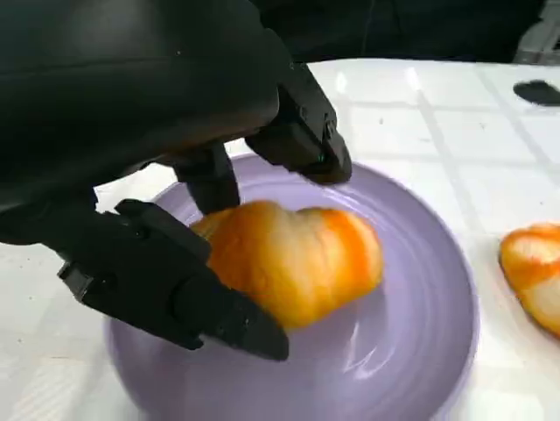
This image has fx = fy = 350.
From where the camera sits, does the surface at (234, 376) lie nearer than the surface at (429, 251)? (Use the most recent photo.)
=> Yes
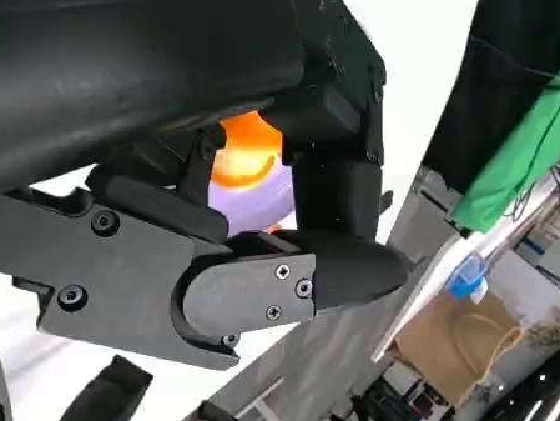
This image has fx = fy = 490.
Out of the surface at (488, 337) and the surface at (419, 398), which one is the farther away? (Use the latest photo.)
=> The surface at (419, 398)
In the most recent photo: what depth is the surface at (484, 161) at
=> About 836 mm
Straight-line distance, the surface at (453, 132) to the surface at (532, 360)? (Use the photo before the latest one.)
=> About 219 mm
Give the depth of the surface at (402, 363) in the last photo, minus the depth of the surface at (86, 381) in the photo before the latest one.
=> 1148 mm
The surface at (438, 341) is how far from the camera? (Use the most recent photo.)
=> About 1268 mm
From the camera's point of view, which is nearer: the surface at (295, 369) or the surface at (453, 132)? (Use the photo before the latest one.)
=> The surface at (295, 369)
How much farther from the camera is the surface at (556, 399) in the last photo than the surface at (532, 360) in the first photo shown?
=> 4701 mm
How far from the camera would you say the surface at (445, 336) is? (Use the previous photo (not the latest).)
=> About 175 mm
